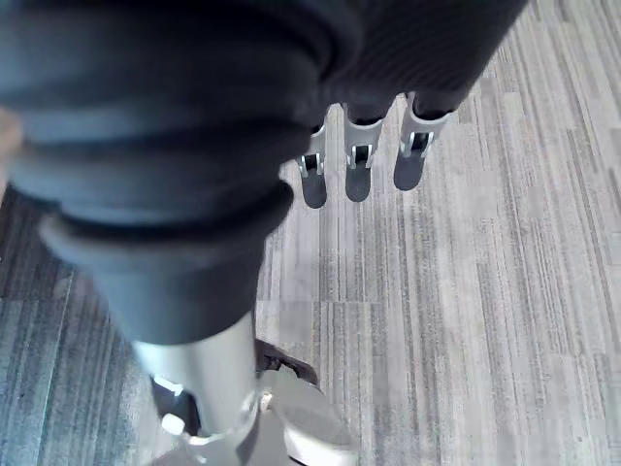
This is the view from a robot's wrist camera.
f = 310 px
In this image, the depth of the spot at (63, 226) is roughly 68 mm.
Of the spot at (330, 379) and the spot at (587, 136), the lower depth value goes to the spot at (330, 379).
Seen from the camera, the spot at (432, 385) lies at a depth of 530 mm.
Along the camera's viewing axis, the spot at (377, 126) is 145 mm out.
